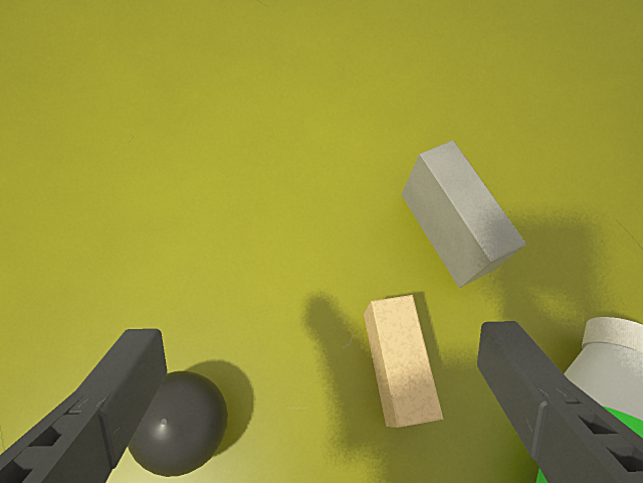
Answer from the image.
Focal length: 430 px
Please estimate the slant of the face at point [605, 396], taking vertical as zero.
55 degrees
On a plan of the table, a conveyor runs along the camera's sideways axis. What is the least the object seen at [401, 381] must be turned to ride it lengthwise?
81 degrees
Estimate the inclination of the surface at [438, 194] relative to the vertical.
0 degrees
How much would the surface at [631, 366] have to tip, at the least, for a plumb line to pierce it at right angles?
23 degrees
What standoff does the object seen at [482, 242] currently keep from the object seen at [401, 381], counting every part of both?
3.6 cm
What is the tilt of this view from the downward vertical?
23 degrees
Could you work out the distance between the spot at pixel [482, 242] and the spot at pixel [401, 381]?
7.5 cm
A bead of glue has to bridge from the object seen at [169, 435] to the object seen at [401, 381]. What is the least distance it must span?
7.3 cm
